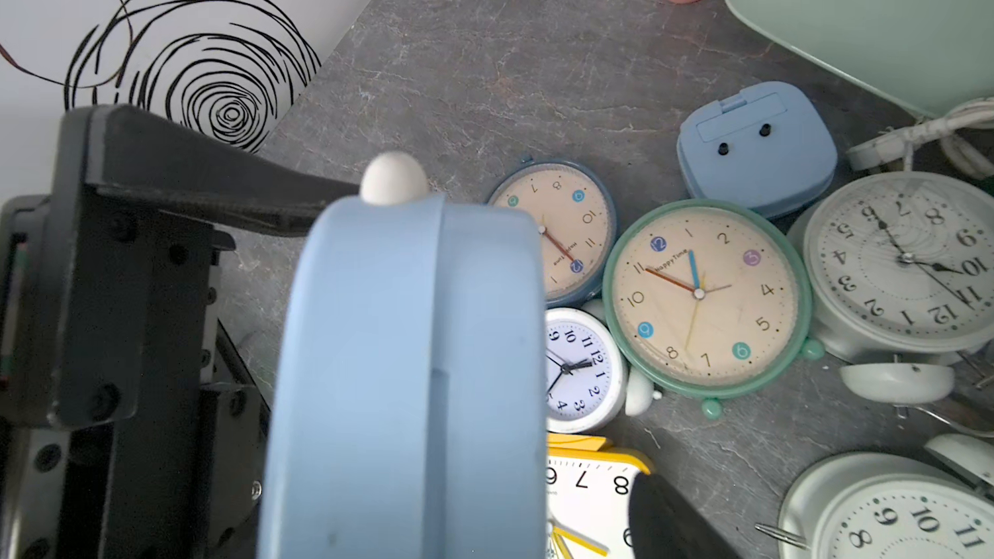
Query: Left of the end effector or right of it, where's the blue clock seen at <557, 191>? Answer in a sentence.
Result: Horizontally, the blue clock seen at <557, 191> is offset from the gripper to the right.
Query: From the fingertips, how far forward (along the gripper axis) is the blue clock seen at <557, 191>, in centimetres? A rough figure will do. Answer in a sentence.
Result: To be level with the blue clock seen at <557, 191>, the gripper must still advance 30 centimetres.
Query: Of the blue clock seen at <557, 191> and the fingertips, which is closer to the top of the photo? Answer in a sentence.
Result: The blue clock seen at <557, 191> is nearer the top of the photo than the fingertips.
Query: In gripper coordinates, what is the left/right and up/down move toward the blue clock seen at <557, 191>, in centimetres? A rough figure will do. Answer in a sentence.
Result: The sideways and vertical offset from the gripper's axis to the blue clock seen at <557, 191> is 7 centimetres right and 5 centimetres down.
